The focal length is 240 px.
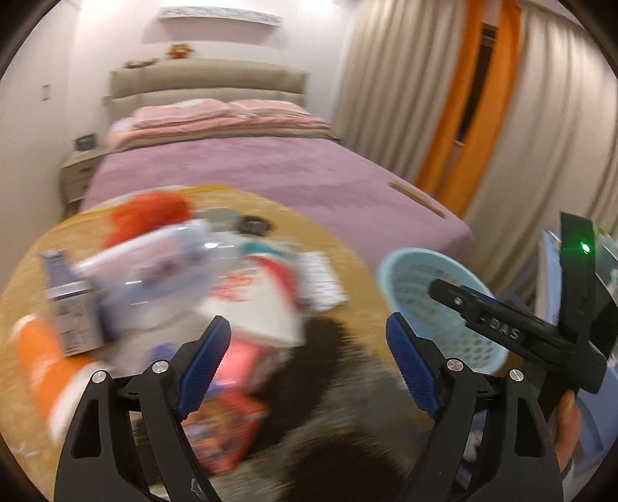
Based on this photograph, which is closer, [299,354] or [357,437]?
[357,437]

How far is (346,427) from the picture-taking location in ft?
0.507

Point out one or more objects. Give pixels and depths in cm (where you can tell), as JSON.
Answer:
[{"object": "bed", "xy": [247, 170], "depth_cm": 97.2}, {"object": "nightstand", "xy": [79, 174]}, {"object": "beige padded headboard", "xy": [209, 81], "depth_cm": 146.3}]

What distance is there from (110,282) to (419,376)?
0.247 m

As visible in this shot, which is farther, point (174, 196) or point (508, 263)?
point (508, 263)

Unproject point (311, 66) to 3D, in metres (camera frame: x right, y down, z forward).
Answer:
(0.028, -2.038, 1.972)

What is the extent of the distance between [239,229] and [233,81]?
202.4 centimetres

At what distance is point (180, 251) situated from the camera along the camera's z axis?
0.649ft

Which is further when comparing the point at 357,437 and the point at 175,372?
the point at 357,437

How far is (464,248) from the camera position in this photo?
1.151m

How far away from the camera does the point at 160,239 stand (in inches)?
8.21

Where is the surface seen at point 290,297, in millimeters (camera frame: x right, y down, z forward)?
(-16, 36, 199)

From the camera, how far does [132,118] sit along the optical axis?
1.064 m

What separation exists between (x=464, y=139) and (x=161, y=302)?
6.701 ft

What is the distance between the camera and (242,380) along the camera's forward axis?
0.495ft

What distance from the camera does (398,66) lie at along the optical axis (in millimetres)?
1512

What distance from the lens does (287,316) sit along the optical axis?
0.191 meters

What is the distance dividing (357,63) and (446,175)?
1.530m
